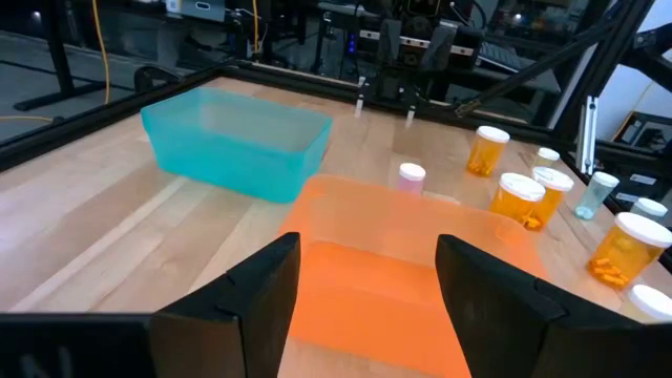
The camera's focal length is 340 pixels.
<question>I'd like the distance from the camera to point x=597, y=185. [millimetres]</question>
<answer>about 434 mm</answer>
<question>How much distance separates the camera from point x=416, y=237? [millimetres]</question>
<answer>about 318 mm</answer>
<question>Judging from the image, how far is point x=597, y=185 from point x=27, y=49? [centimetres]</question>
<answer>about 487.1 cm</answer>
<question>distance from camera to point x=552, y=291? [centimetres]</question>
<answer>about 6.8 cm</answer>
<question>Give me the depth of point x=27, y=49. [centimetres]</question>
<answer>about 346.0 cm</answer>
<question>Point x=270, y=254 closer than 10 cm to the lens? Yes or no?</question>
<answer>yes</answer>
